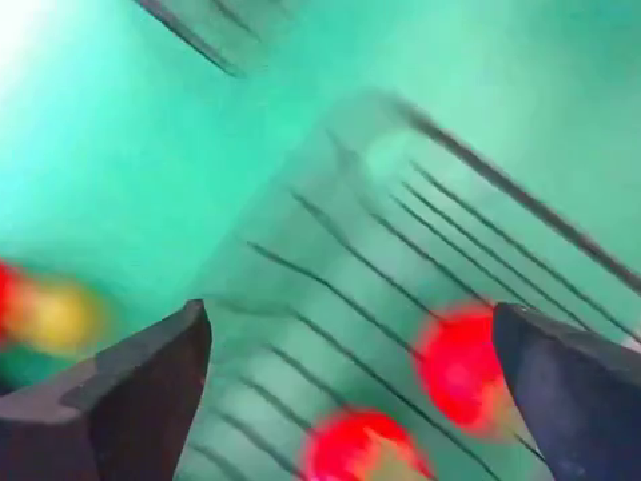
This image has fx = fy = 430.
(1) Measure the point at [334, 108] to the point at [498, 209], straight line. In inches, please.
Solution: 5.1 inches
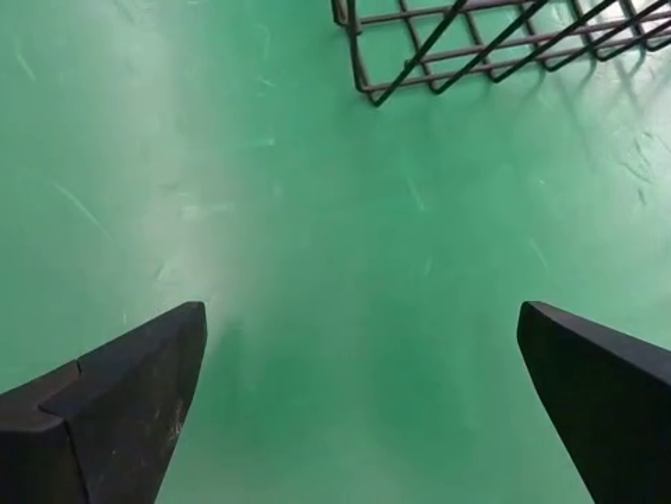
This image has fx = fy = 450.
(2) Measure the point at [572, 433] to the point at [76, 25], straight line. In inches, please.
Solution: 7.8 inches
